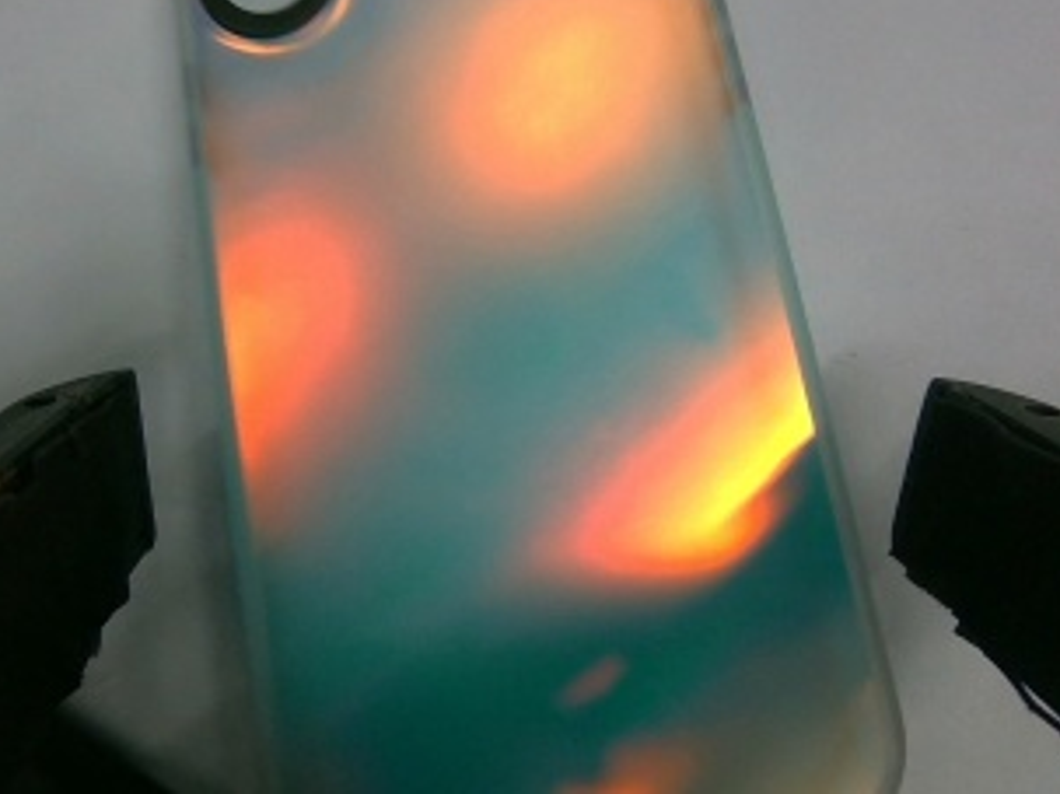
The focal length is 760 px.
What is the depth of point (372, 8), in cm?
11.0
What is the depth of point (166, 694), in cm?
9.5
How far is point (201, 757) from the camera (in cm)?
9.4
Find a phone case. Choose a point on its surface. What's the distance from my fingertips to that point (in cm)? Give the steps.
Where the fingertips would meet: pixel (520, 418), depth ≈ 11.2 cm
Phone case: pixel (550, 589), depth ≈ 8.6 cm
Ahead = object depth − fingertip depth = 8.6 − 11.2 = -2.6 cm
Right of the fingertips ≈ 0.1 cm
Down from the fingertips ≈ 1.8 cm
Straight-line distance = √(ahead² + right² + down²) = √((-2.6)² + 0.1² + 1.8²) = 3.2 cm
